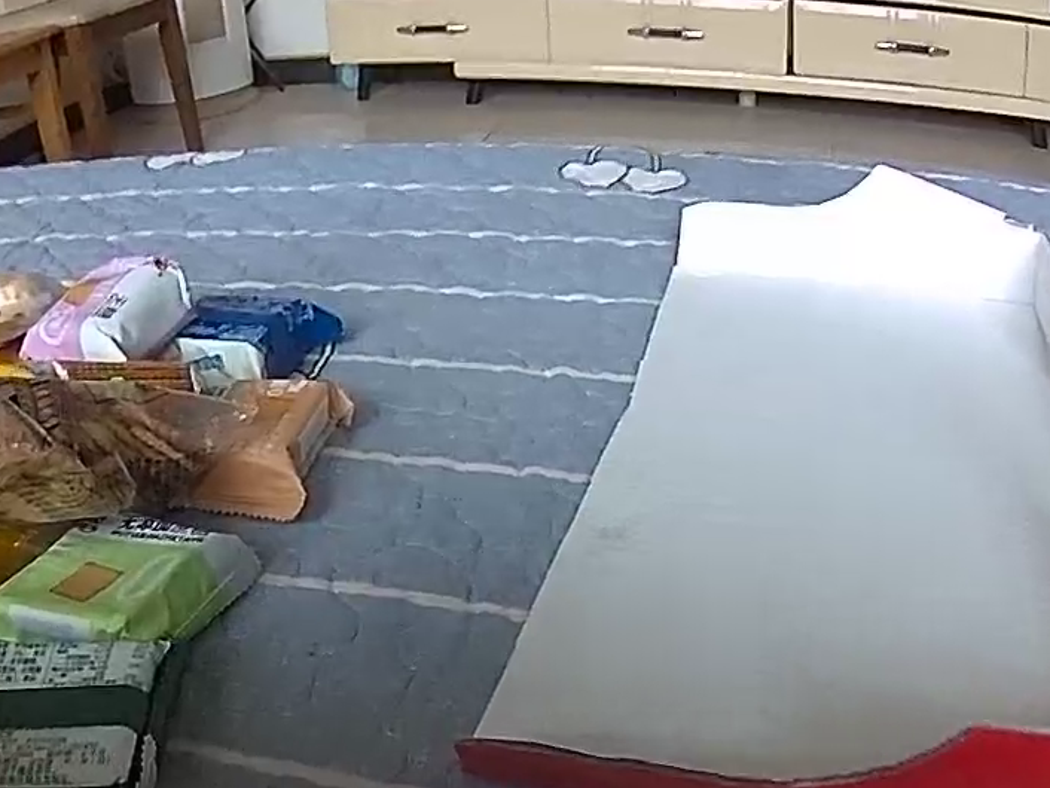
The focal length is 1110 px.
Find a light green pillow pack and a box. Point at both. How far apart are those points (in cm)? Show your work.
Light green pillow pack: at (125, 592), depth ≈ 27.7 cm
Box: at (854, 525), depth ≈ 29.7 cm
Offset across the image ≈ 20.1 cm
Depth offset = 29.7 − 27.7 = 2.0 cm
Straight-line distance = √(offset across the image² + depth offset²) = √(20.1² + 2.0²) = 20.2 cm
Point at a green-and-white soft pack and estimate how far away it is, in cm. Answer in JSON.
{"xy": [66, 726], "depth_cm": 23.8}
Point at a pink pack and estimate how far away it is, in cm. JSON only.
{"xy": [110, 312], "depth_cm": 38.9}
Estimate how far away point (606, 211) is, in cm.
54.7
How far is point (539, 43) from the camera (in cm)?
252.0
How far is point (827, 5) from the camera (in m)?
2.22
